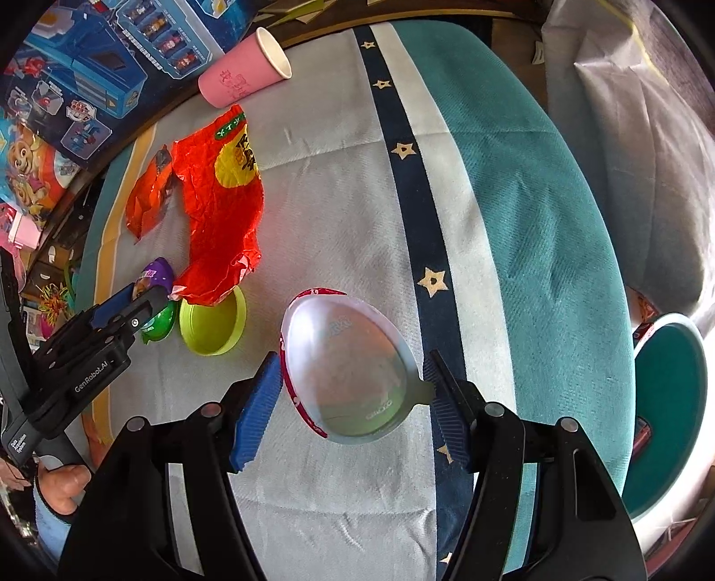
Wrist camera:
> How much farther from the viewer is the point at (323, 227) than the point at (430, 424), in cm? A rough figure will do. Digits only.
4
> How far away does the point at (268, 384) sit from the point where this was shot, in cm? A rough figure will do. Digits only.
10
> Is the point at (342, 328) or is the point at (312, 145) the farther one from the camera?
point at (312, 145)
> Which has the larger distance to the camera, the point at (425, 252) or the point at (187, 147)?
point at (187, 147)
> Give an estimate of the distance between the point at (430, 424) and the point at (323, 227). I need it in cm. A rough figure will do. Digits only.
13
